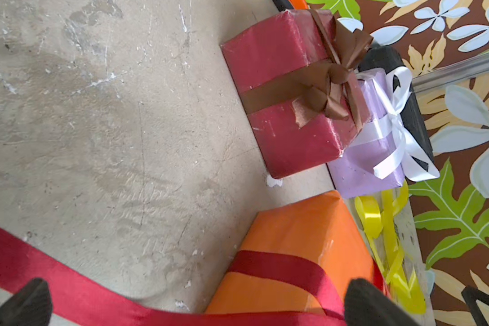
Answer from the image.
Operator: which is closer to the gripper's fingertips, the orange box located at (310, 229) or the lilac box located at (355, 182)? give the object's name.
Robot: orange box
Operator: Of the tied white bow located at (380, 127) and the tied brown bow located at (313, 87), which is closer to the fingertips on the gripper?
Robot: tied brown bow
